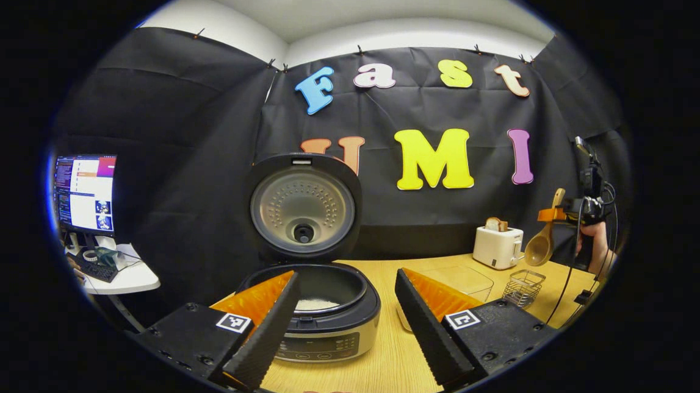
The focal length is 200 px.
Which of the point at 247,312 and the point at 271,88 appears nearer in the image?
the point at 247,312

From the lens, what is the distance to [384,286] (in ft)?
1.704

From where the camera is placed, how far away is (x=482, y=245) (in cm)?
59.8

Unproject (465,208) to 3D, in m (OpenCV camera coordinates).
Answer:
(0.462, 0.058, 0.674)

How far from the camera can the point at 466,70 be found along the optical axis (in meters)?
0.640

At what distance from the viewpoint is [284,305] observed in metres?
0.097

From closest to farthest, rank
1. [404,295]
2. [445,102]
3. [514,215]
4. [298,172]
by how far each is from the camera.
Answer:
[404,295] < [298,172] < [514,215] < [445,102]

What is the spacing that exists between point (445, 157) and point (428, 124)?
174mm

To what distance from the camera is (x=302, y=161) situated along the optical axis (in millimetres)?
289

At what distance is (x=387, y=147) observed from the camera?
30.63 inches

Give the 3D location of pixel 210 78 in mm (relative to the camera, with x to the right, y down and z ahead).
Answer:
(-699, -664, 603)

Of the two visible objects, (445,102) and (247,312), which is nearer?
(247,312)

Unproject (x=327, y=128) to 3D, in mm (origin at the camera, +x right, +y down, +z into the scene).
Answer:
(-108, -372, 872)

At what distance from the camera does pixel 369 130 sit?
0.811 metres

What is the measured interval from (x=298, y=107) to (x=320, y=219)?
85.0 centimetres

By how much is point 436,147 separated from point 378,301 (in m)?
0.689

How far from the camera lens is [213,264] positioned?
67.6 cm

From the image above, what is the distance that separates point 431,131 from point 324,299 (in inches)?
30.05

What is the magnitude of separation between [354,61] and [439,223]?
3.449 ft

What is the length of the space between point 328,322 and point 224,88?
113.5cm

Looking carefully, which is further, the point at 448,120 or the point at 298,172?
the point at 448,120

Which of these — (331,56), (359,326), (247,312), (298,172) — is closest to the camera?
(247,312)

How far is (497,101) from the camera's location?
0.594 m
